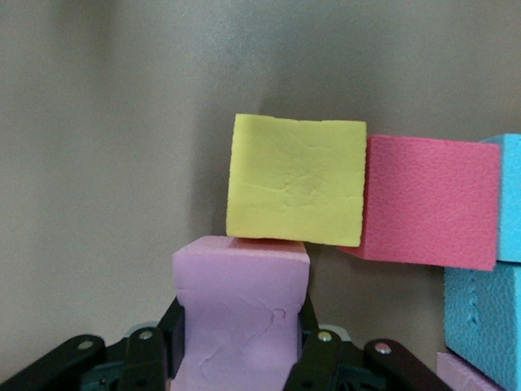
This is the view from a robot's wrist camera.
[INFO] nearer of the light pink block near column 242, row 309 and the blue block near column 484, row 327: the light pink block
[INFO] the yellow block near column 297, row 180 distance from viewpoint: 15 cm
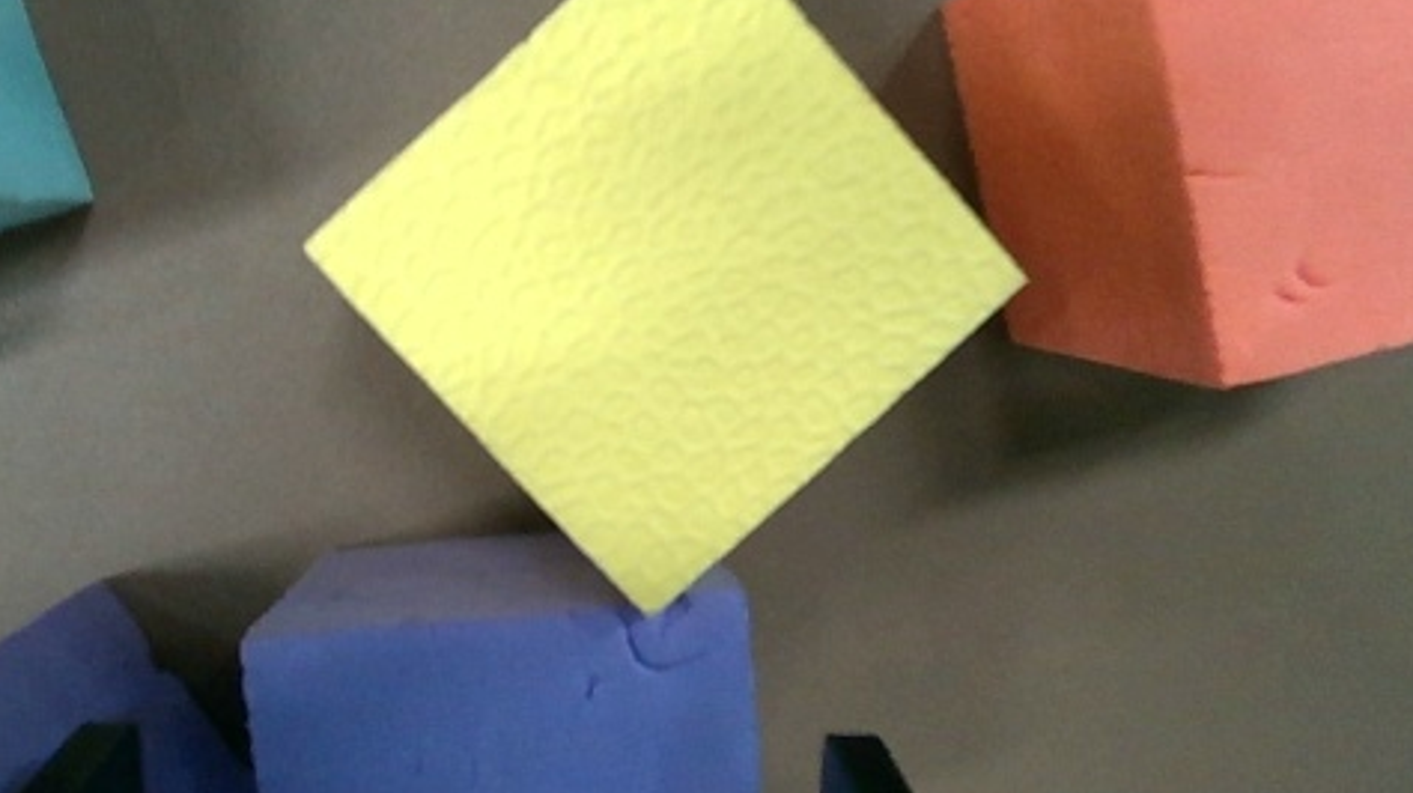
[INFO] the yellow block near column 666, row 242 distance from viewpoint: 13 cm
